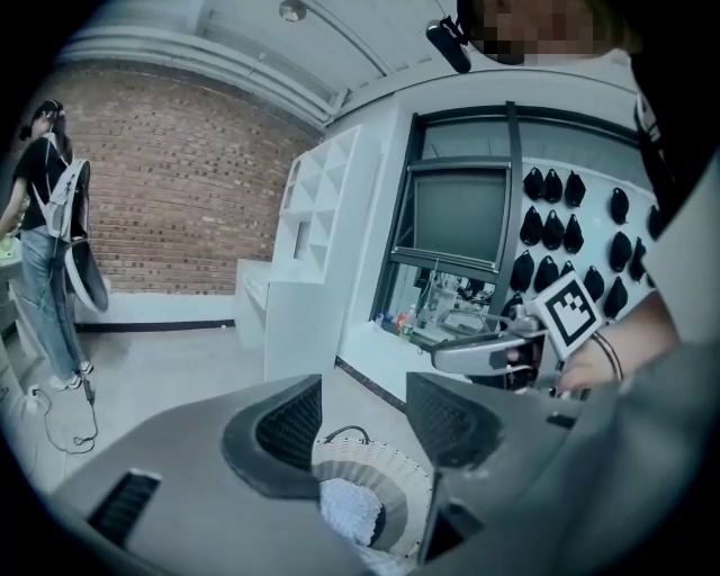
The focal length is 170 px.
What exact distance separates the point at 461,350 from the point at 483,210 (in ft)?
4.756

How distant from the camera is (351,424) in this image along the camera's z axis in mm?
861

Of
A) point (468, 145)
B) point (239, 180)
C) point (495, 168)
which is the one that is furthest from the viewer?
point (239, 180)

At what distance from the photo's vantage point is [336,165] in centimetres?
104.4

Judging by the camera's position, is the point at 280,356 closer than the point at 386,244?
Yes

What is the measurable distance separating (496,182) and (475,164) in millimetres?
222

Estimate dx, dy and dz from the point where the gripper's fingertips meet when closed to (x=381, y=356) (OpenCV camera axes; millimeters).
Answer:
(138, 425, 1046)

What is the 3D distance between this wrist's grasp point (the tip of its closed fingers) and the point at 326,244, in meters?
1.073

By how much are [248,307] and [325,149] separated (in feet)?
4.966

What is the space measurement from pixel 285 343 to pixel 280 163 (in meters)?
1.880

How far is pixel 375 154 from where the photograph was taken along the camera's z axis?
3.567ft

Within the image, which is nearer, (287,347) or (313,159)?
(287,347)

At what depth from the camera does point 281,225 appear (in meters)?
1.654

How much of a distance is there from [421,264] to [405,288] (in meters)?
0.376

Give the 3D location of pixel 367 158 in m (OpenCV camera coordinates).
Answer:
(0.043, -0.942, 1.044)

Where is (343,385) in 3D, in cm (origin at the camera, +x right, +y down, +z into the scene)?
(-13.6, 74.4, 120.3)

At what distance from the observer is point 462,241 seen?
4.207 ft

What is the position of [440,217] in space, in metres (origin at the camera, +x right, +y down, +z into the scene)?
(0.703, -0.636, 1.369)

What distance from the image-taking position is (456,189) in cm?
121.0

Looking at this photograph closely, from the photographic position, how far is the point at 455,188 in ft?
3.983

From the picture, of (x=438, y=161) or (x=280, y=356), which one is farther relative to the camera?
(x=438, y=161)

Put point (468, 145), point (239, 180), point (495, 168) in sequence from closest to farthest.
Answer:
point (495, 168), point (468, 145), point (239, 180)

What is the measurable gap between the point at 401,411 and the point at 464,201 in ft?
5.525

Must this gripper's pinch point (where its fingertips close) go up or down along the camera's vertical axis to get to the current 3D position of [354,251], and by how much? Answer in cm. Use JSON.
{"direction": "up", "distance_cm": 32.6}

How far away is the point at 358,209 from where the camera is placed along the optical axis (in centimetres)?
112.6

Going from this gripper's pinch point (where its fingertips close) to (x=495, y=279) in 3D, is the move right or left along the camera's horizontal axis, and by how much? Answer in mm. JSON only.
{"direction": "right", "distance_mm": 855}

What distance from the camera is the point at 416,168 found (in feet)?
4.147
